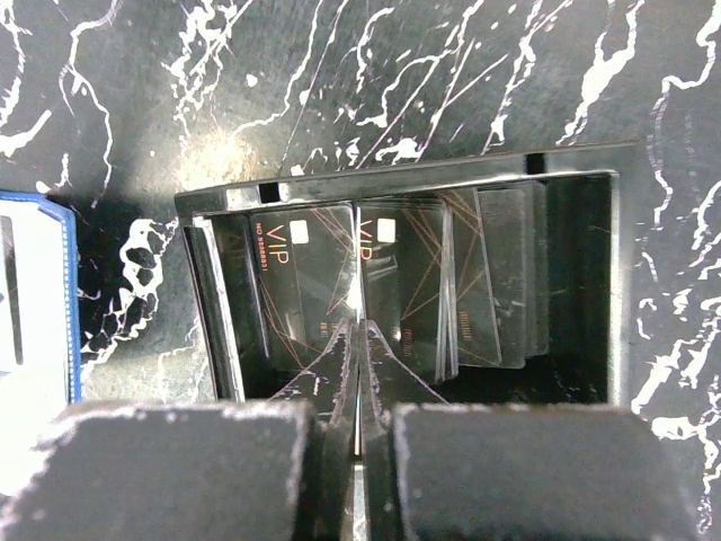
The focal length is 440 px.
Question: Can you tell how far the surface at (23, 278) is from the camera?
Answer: Roughly 0.231 m

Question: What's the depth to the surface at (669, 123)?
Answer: Roughly 0.214 m

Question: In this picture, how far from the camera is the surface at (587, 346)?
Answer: Roughly 0.187 m

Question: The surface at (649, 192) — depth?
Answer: Roughly 0.221 m

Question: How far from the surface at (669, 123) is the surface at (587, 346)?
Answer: Roughly 0.121 m

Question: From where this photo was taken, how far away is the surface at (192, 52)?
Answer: Roughly 0.214 m

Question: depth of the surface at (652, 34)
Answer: Roughly 0.206 m

